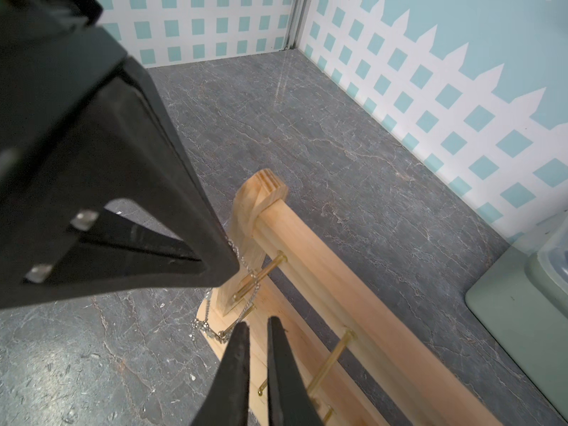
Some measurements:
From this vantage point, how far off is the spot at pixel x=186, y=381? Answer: 219 millimeters.
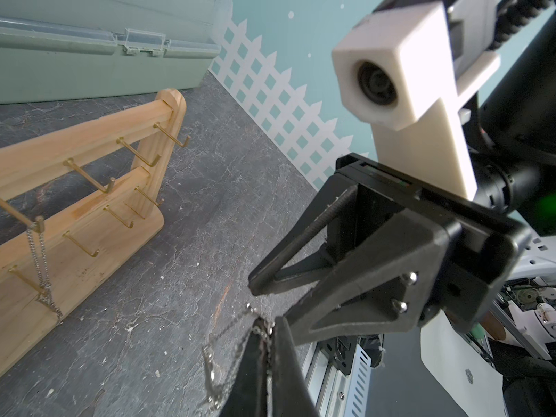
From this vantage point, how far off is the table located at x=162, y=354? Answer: 266 millimeters.
